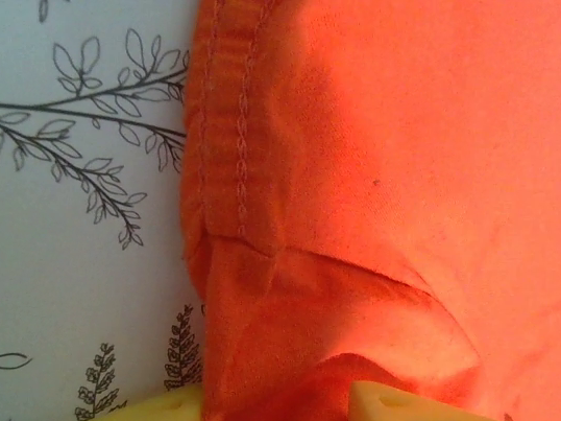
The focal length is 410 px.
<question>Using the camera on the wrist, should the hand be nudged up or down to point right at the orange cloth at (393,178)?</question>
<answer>Up, toward the orange cloth at (393,178).</answer>
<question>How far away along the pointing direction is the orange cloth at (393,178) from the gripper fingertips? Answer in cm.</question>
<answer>Around 4.1 cm to go.</answer>
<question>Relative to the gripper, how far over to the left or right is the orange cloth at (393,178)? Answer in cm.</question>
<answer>Estimate: 3.1 cm right.</answer>
